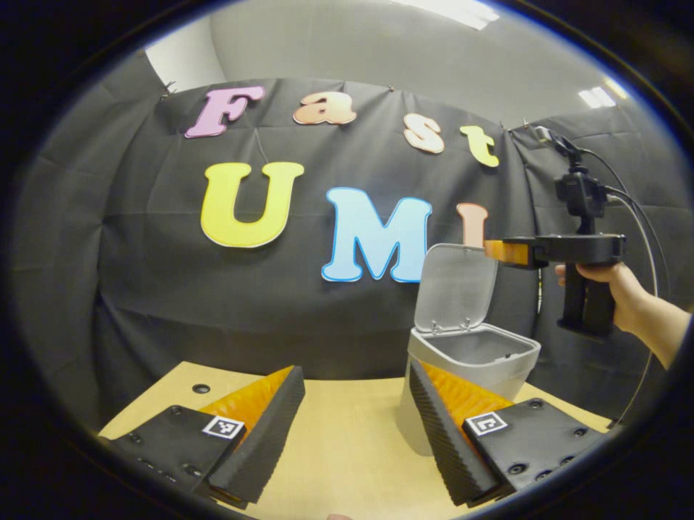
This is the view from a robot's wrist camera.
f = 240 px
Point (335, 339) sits 736 mm from the camera.
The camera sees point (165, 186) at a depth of 640 mm.
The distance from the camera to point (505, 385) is 271 mm.
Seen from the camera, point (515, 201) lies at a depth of 982 mm.
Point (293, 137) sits 765 mm from the camera.
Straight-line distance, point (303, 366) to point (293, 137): 962 mm.
